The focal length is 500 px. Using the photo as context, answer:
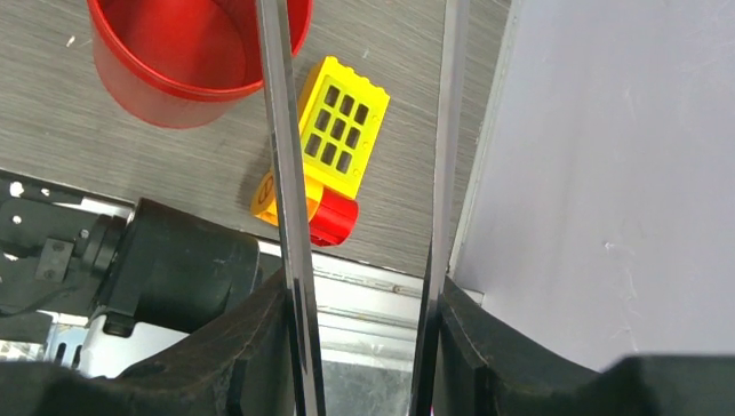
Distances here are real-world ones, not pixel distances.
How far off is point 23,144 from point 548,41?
17.90 inches

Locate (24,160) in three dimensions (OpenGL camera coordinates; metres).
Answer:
(-0.228, 0.032, -0.329)

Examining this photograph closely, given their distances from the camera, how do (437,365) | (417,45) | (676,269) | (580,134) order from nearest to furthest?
(437,365) < (676,269) < (580,134) < (417,45)

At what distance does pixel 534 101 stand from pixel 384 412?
33.2 cm

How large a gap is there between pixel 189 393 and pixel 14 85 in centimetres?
36.0

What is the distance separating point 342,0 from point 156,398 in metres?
0.432

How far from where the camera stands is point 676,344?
1.056 feet

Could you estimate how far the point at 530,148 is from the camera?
0.475 m

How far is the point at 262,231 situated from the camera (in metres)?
0.404

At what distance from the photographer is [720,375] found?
0.106 feet

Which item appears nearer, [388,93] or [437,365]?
[437,365]

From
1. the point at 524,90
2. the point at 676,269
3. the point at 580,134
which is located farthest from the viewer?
the point at 524,90

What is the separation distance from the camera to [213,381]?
0.208 ft

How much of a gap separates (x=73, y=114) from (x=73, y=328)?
0.148 meters

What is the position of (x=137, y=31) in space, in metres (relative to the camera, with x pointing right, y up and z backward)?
(-0.164, 0.126, -0.356)

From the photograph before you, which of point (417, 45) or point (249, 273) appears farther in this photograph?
point (417, 45)

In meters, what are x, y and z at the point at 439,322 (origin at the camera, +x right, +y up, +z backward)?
(0.015, -0.024, -0.103)

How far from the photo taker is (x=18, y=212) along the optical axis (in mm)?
324

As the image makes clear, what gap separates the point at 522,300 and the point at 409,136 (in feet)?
0.599

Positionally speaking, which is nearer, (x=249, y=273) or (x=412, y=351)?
(x=249, y=273)

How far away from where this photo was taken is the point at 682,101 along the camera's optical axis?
0.357m

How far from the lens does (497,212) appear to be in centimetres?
49.5

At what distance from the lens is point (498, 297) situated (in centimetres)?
47.2
